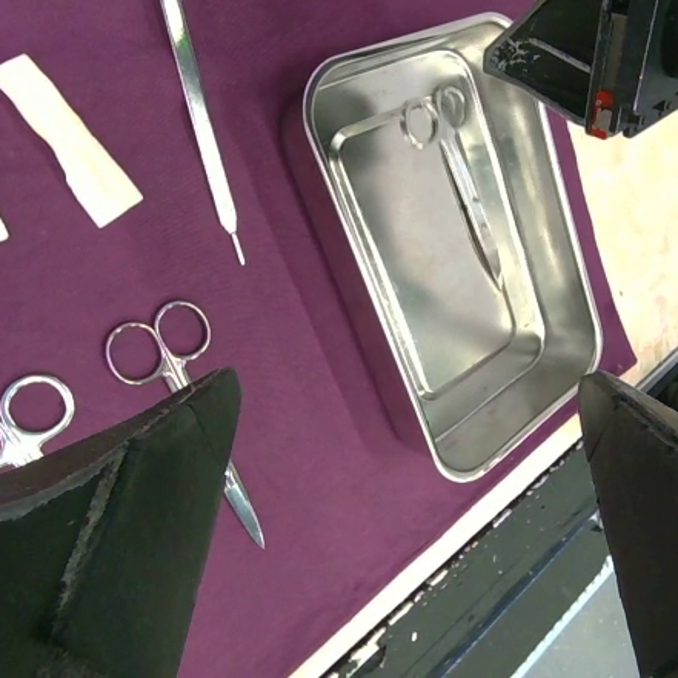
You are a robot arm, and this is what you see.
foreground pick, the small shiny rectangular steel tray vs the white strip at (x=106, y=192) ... the white strip
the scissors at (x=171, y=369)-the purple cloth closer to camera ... the scissors
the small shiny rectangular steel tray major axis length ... 24.2 cm
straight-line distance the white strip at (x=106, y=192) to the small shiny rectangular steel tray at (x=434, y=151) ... 18.9 cm
